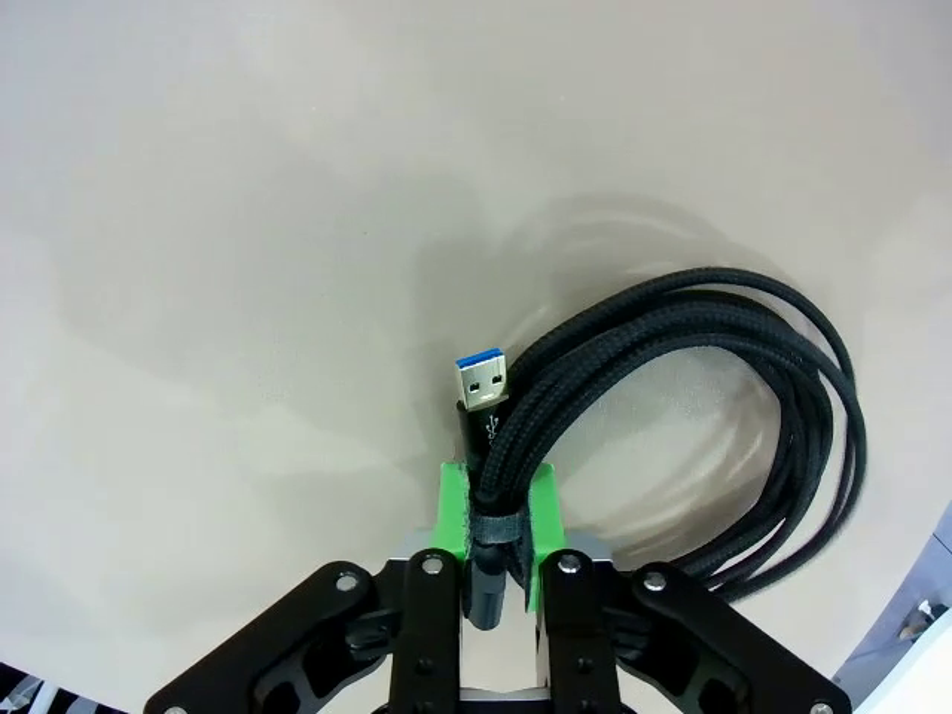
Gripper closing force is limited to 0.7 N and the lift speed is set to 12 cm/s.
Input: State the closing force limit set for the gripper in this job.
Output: The closing force limit is 0.7 N.
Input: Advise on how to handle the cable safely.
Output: Grip the bundle gently around its strap and avoid squeezing or bending the metal connector.
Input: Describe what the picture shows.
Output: A black gripper with green pads holds a strapped, coiled black braided cable with a blue and silver USB plug, above a plain pale surface.
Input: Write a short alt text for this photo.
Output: A robot gripper with green fingertips holds a coiled black USB cable over a pale surface.
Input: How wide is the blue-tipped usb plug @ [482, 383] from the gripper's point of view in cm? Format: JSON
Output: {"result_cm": 1.1}
